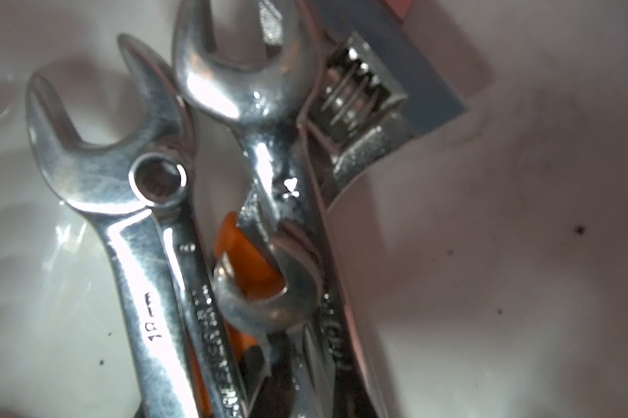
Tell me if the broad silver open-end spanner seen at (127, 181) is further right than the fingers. Nope.
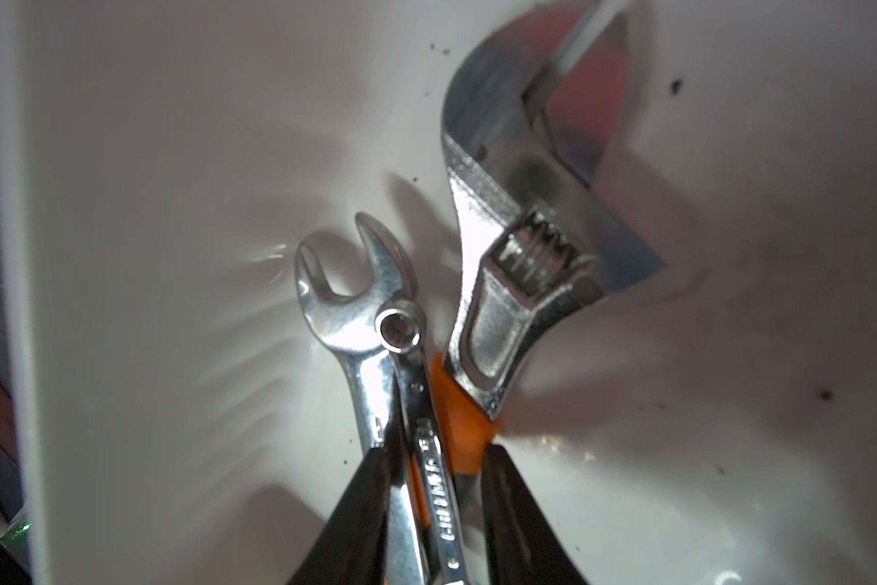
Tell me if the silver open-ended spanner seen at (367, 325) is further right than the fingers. Nope.
